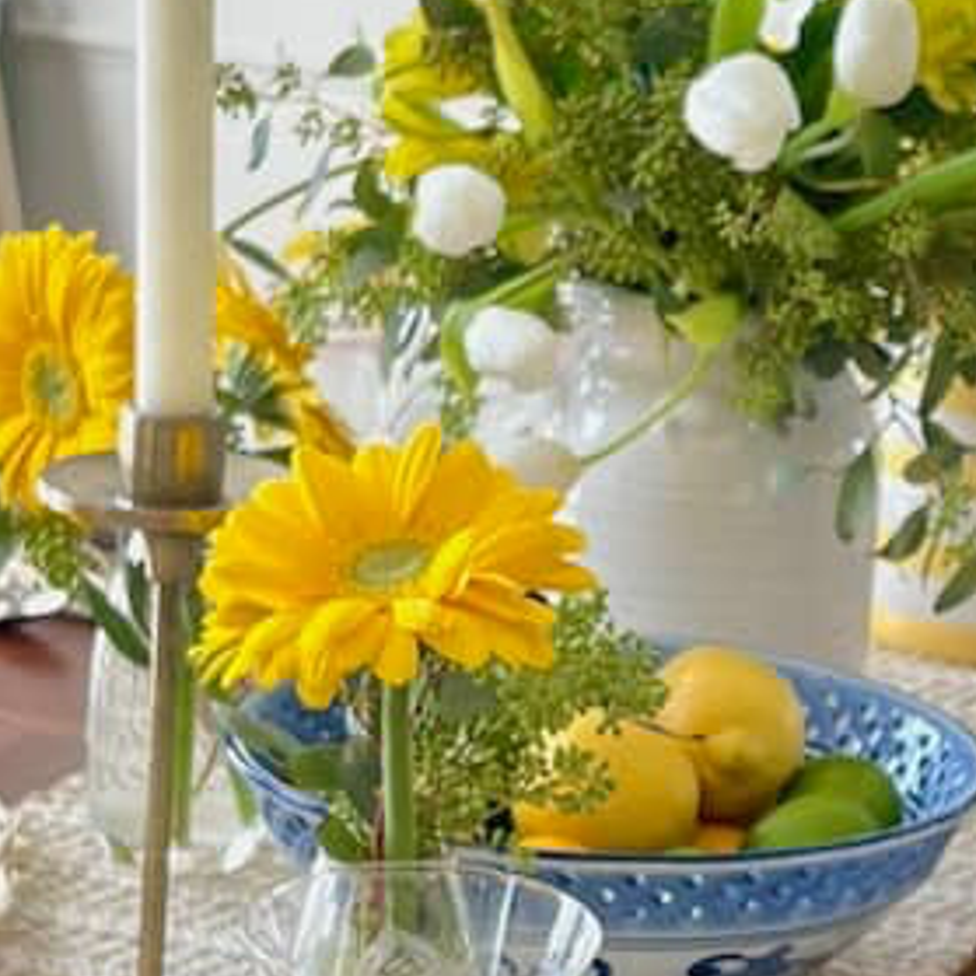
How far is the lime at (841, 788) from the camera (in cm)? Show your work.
Opposite edges: (789, 786), (901, 816)
Real span ≈ 4.1 cm
Apparent span = √((901 − 789)² + (816 − 786)²) = 116 px
Focal length ≈ 3670 px
Depth = focal length × real span ÷ apparent span = 3670 × 4.1 ÷ 116 = 129.7 cm
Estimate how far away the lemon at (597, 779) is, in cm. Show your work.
Opposite edges: (516, 804), (699, 803)
Real span ≈ 6.3 cm
Apparent span = √((699 − 516)² + (804 − 803)²) = 183 px
Depth = focal length × real span ÷ apparent span = 3670 × 6.3 ÷ 183 = 126.3 cm
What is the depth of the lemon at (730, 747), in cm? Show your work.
Opposite edges: (728, 648), (728, 826)
Real span ≈ 6.3 cm
Apparent span = 826 − 648 = 178 px
Depth = focal length × real span ÷ apparent span = 3670 × 6.3 ÷ 178 = 129.9 cm
